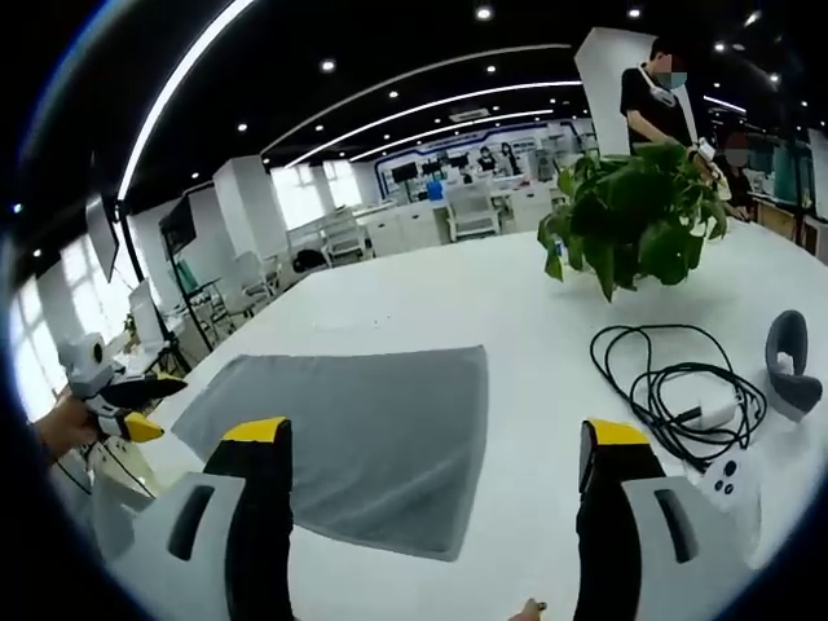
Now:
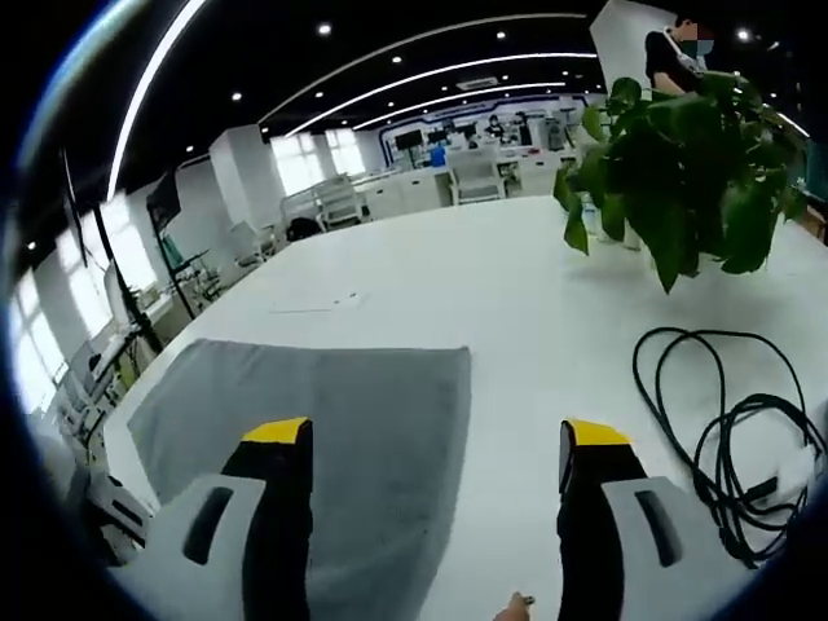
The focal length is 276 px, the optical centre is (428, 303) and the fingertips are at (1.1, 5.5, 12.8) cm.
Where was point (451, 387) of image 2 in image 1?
[472, 377]
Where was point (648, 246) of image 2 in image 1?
[597, 273]
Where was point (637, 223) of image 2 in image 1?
[590, 258]
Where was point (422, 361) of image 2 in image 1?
[447, 357]
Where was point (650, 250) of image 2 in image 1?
[598, 276]
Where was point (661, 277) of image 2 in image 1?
[605, 293]
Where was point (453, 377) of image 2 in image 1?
[474, 368]
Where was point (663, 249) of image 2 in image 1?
[606, 274]
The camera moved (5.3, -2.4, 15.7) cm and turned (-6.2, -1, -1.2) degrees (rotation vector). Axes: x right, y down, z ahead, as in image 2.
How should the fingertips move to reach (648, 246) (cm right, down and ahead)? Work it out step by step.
Same point in image 1: (597, 273)
Lens distortion: too large to triangulate
Depth by eye ≈ 20.9 cm
Right of the camera ≈ 22.3 cm
Down from the camera ≈ -5.8 cm
Offset = (right, down, depth) - fingertips = (22.3, -5.8, 20.9) - (1.1, 5.5, 12.8) = (21.2, -11.3, 8.1) cm
Would closing now pinch that exact spot? no
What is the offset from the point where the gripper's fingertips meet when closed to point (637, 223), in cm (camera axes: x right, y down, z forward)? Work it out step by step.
Same point in image 1: (590, 258)
Lens distortion: too large to triangulate
Depth by eye ≈ 22.0 cm
Right of the camera ≈ 22.0 cm
Down from the camera ≈ -8.4 cm
Offset = (right, down, depth) - fingertips = (22.0, -8.4, 22.0) - (1.1, 5.5, 12.8) = (20.9, -13.9, 9.2) cm
Would closing now pinch that exact spot? no
